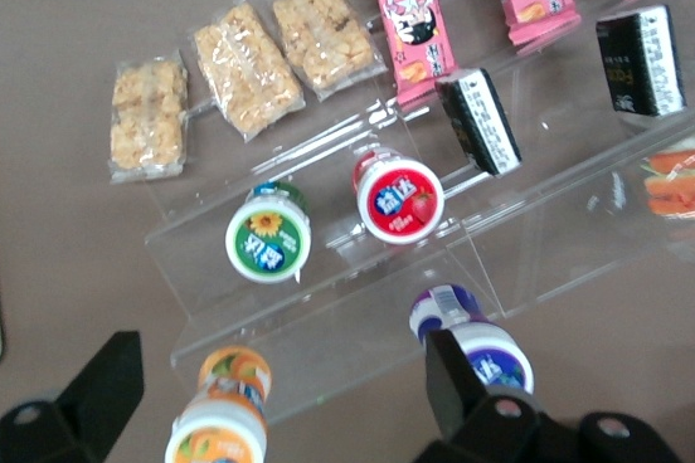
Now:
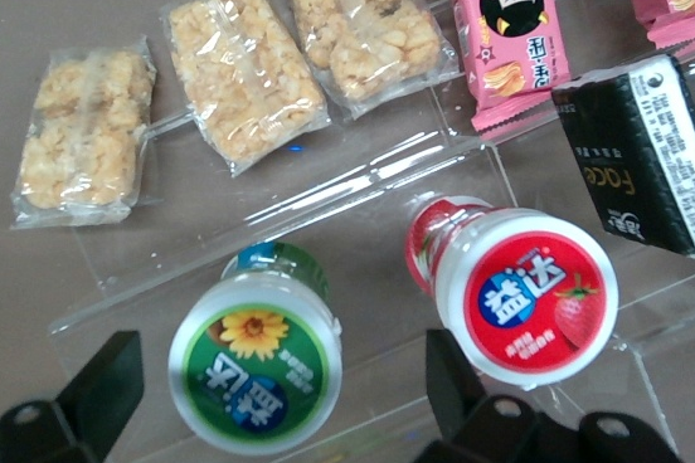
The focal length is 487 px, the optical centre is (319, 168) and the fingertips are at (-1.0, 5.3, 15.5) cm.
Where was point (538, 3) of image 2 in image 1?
[432, 22]
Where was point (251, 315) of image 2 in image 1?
[264, 215]
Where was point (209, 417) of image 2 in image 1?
[247, 264]
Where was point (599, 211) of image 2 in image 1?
[463, 153]
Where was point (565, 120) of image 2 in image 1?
[441, 100]
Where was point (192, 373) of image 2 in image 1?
[237, 243]
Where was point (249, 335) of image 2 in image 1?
[264, 224]
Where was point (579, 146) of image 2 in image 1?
[447, 116]
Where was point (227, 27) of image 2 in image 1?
[234, 43]
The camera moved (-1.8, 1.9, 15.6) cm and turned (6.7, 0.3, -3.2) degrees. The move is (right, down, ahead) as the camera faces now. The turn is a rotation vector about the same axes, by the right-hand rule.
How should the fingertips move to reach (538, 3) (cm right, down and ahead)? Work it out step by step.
Same point in image 1: (432, 22)
Lens distortion: small
Corrected for the turn = (432, 22) rotated by (-6.7, -0.3, 3.2) degrees = (433, 89)
Disparity in x = 433 − 538 = -105 px
Pixels from centre = 433 − 319 = 114 px
Depth = (focal length × move right − pixels from centre × move ahead) / disparity = (487 × (-1.8) − 114 × 15.6) / (-105) = (-876.6 − 1778.4) / (-105) = -2655 / (-105) = 25.3 cm
Right of the camera ≈ 11.5 cm
Down from the camera ≈ -8.7 cm
Offset = (right, down, depth) − fingertips = (11.5, -8.7, 25.3) − (-1.0, 5.3, 15.5) = (12.5, -14.0, 9.8) cm
Between the fingers? no
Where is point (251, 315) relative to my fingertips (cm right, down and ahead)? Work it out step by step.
Same point in image 1: (264, 215)
Lens distortion: small
Corrected for the turn = (264, 215) rotated by (-6.7, -0.3, 3.2) degrees = (256, 270)
Disparity in y = 270 − 315 = -45 px
Pixels from centre = 270 − 168 = 102 px
Depth = (focal length × move down − pixels from centre × move ahead) / disparity = (487 × 1.9 − 102 × 15.6) / (-45) = (925.3 − 1591.2) / (-45) = -665.9 / (-45) = 14.8 cm
Right of the camera = (x − centre x) × depth / focal length = (251 − 319) × 14.8 / 487 = -2.1 cm
Down from the camera = (y − centre y) × depth / focal length = (315 − 168) × 14.8 / 487 = 4.5 cm
Offset = (right, down, depth) − fingertips = (-2.1, 4.5, 14.8) − (-1.0, 5.3, 15.5) = (-1.1, -0.8, -0.7) cm
Between the fingers? yes
